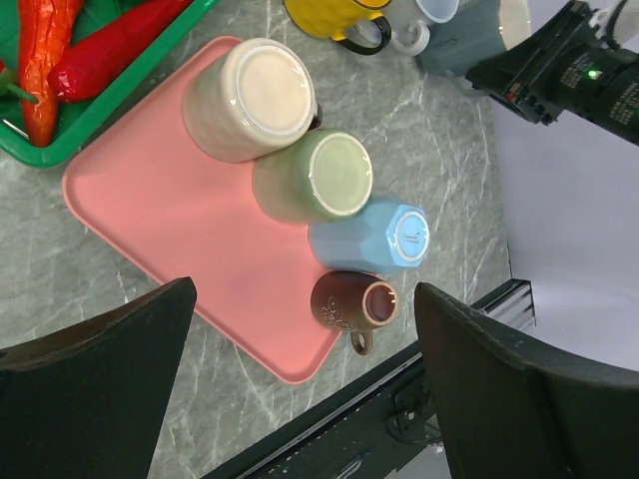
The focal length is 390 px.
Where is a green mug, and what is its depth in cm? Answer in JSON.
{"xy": [316, 180], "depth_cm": 32.3}
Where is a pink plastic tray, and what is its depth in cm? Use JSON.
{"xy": [178, 210], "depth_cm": 34.5}
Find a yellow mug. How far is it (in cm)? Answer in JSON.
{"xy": [322, 19], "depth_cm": 38.9}
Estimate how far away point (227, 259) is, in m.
0.374
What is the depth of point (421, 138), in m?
0.538
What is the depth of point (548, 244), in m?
0.684
